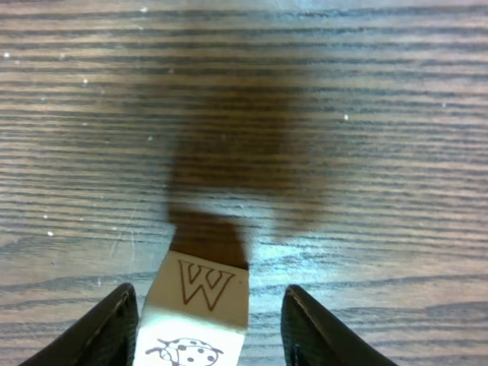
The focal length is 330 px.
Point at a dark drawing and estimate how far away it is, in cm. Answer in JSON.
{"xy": [186, 351], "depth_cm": 9.1}
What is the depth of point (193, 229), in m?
0.116
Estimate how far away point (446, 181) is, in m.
0.099
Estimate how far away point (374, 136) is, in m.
0.098
